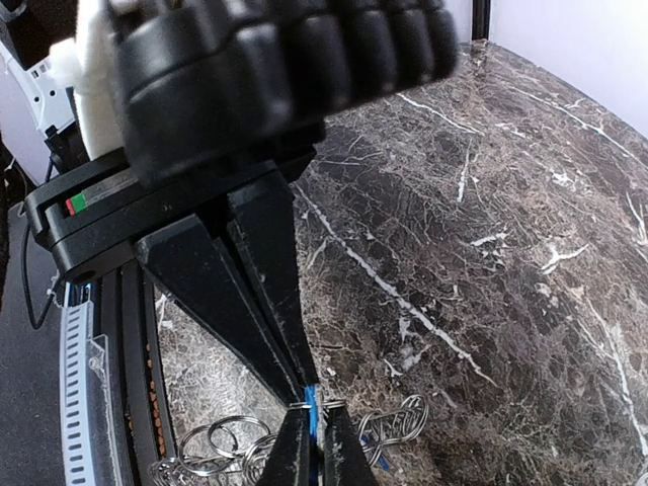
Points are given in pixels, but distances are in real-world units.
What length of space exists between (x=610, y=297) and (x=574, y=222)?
0.294 ft

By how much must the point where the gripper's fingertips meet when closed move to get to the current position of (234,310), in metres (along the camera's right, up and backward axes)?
(-0.023, 0.033, -0.001)

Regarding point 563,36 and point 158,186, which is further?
point 563,36

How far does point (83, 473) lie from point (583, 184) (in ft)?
1.926

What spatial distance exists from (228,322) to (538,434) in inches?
9.21

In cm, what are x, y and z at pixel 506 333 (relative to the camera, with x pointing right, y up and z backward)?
(15.1, -7.0, -23.8)

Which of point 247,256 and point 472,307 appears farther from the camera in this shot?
point 472,307

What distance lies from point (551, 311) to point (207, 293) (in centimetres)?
27.4

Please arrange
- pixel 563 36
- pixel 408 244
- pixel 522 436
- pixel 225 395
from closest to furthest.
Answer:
1. pixel 522 436
2. pixel 225 395
3. pixel 408 244
4. pixel 563 36

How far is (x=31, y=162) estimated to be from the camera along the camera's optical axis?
49.3 centimetres

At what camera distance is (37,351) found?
0.962ft

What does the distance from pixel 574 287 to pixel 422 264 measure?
0.145 meters

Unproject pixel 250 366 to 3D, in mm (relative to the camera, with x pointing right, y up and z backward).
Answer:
(-20, -38, -101)

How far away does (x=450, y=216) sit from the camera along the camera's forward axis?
32.0cm

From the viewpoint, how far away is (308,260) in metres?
0.316

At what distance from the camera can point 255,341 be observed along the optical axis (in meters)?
0.099

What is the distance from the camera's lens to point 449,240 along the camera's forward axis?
0.994 ft

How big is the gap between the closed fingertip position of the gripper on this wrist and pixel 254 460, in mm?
158

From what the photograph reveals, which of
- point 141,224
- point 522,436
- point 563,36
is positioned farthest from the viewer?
point 563,36

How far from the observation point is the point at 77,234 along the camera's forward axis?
7.6 centimetres

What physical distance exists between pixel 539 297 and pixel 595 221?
130 mm

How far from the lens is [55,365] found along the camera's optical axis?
280 millimetres

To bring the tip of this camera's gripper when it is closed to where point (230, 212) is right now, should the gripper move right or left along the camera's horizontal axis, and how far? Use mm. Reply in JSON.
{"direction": "left", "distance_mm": 24}

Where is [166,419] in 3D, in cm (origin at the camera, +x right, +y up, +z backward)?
(-12.0, -14.3, -24.0)

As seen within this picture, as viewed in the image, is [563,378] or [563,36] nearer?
[563,378]

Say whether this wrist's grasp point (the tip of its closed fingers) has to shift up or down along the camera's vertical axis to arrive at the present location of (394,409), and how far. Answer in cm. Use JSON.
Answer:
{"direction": "down", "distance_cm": 6.5}

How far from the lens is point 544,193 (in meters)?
0.316
